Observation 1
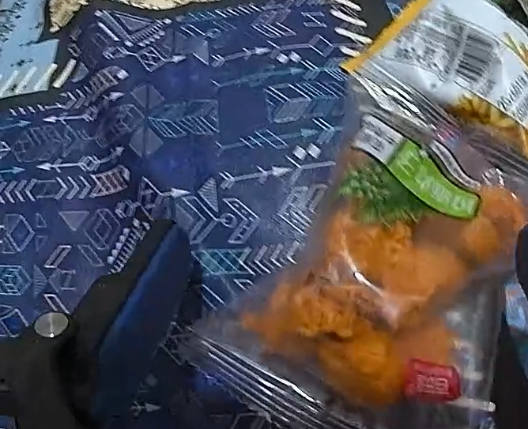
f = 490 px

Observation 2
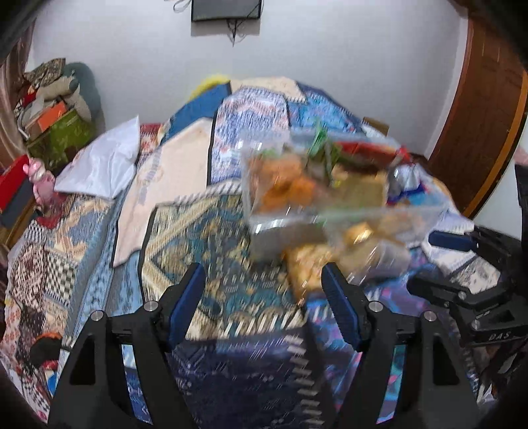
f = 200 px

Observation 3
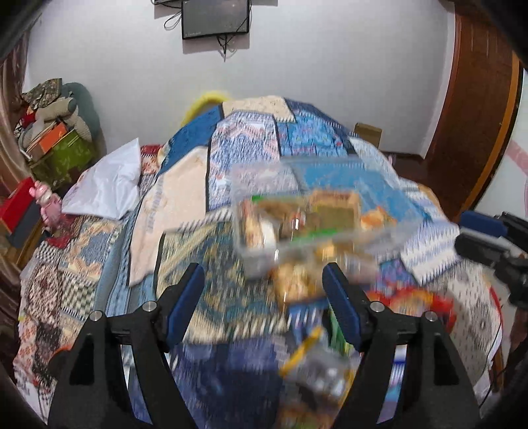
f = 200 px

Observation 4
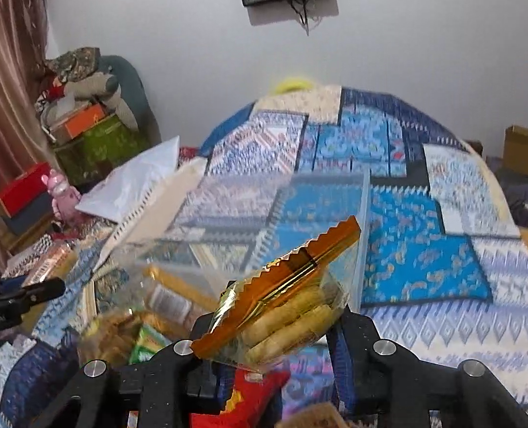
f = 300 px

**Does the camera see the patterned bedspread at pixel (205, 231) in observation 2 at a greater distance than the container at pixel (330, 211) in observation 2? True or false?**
true

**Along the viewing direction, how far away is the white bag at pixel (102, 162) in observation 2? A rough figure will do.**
554mm

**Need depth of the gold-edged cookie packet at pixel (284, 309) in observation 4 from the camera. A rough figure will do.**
89mm

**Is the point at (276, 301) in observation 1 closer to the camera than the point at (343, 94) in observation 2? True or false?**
true

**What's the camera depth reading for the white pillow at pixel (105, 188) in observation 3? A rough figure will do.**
605mm

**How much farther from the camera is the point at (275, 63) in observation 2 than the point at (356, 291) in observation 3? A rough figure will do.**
955mm

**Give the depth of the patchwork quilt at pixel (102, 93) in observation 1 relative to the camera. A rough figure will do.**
178mm

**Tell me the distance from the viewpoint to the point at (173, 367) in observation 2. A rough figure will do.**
122mm

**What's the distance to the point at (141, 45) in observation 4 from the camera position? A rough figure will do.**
1443mm

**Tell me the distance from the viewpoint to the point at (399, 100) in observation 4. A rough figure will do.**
634mm

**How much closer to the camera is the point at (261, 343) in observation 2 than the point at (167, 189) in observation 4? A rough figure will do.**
407mm

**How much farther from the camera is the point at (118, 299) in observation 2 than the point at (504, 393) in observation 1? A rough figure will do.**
62mm

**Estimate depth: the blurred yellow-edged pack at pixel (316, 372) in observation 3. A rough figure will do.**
146mm

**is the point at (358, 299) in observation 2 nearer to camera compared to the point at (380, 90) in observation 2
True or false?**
true

